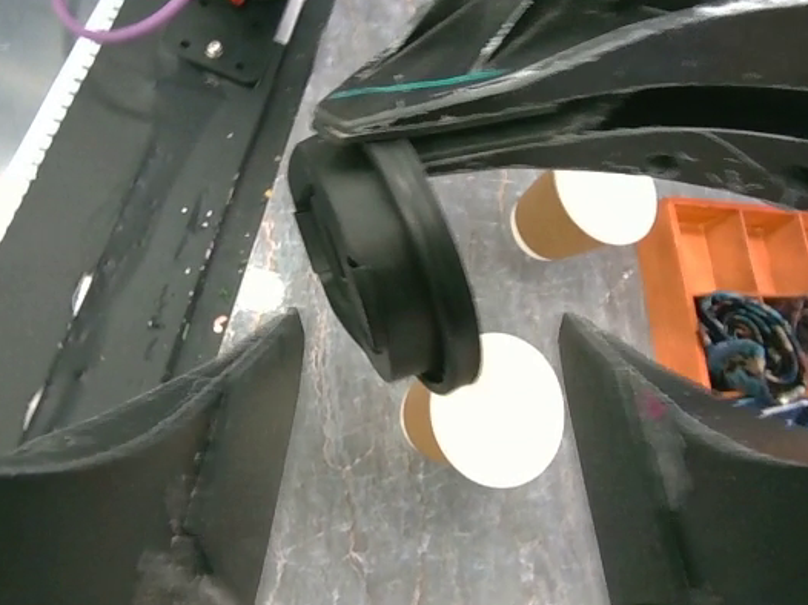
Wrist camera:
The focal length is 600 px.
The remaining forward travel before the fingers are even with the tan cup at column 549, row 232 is 8.9 in.
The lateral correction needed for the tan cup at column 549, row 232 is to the right.
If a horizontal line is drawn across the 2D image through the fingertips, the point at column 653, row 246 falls above it.
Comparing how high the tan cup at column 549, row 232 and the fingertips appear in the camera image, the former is higher.
